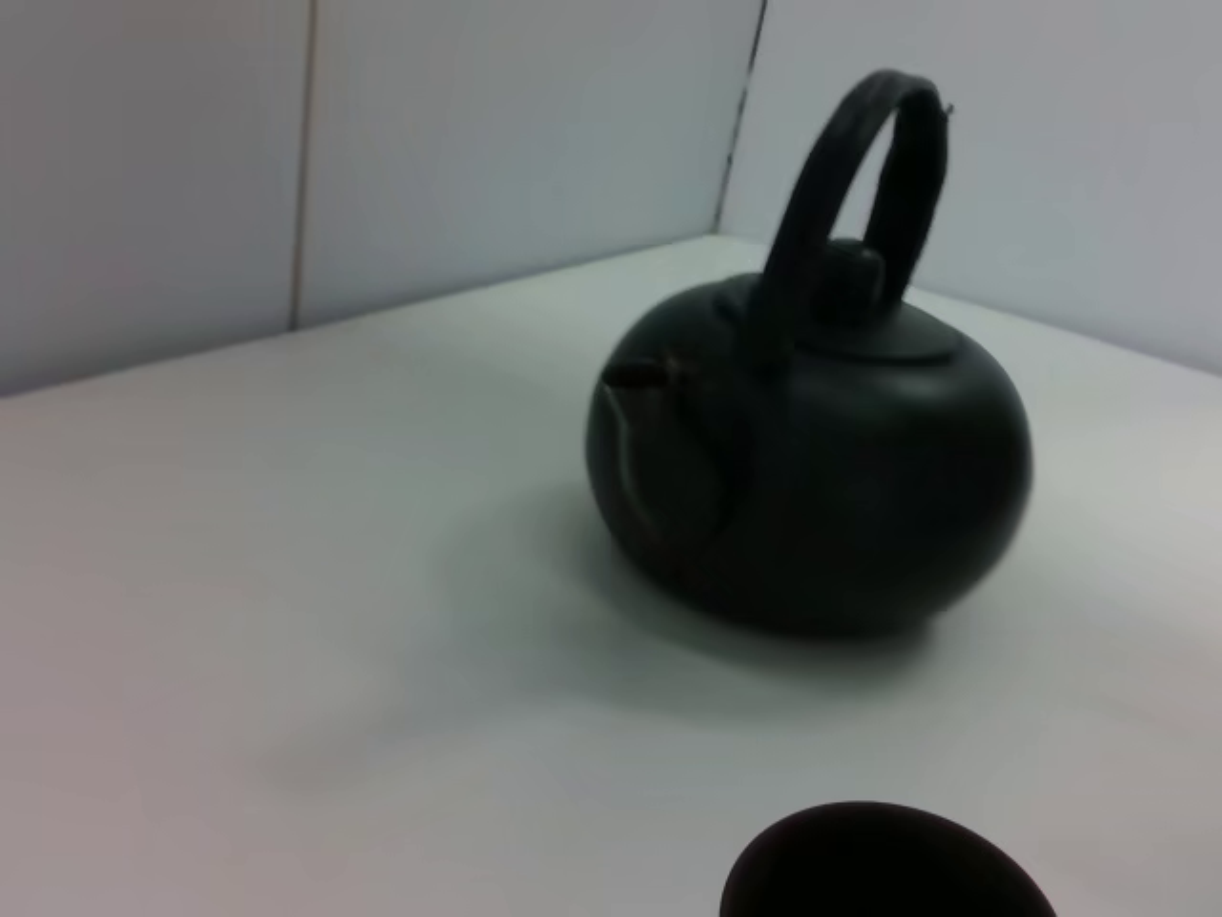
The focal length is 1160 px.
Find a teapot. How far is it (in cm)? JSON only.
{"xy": [812, 480], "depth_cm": 30.5}
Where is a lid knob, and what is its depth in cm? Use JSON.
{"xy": [854, 268], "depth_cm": 33.0}
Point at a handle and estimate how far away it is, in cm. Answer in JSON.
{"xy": [913, 169], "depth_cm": 35.7}
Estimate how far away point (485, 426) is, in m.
0.45
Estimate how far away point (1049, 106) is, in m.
0.71
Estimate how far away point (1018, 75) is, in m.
0.71
